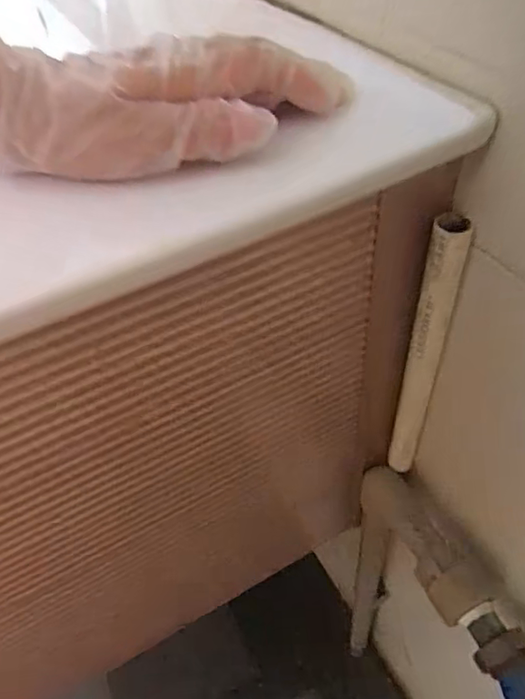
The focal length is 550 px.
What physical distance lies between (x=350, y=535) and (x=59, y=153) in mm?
461

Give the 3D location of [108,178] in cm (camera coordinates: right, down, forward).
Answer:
(-6.4, -7.2, 22.8)

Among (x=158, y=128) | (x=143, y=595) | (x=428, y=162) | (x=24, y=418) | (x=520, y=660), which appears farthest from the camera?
(x=143, y=595)

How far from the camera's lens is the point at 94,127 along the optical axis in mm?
210

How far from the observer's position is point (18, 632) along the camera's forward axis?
44.4 cm

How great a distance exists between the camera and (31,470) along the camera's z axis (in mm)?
423

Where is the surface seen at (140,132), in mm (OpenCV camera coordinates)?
(-47, -84, 210)

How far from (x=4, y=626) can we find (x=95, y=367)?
22.6 cm

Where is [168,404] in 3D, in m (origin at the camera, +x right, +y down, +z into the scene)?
(-0.077, 0.045, 0.444)

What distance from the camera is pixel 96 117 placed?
0.208 metres

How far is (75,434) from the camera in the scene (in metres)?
0.428

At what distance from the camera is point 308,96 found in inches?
9.63

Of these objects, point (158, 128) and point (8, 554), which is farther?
point (8, 554)

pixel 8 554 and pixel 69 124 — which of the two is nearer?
pixel 69 124

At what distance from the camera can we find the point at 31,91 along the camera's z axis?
0.694 feet

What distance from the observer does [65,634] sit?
0.461 m

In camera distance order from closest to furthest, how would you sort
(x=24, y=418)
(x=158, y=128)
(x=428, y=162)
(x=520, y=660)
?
1. (x=158, y=128)
2. (x=428, y=162)
3. (x=520, y=660)
4. (x=24, y=418)

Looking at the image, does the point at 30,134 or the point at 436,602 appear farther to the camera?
the point at 436,602

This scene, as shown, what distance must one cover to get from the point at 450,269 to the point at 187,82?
16.4cm

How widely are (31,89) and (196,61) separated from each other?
2.56 inches

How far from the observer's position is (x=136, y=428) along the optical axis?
17.46 inches

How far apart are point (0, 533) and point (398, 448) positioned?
31.8 centimetres

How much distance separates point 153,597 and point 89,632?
0.059 metres
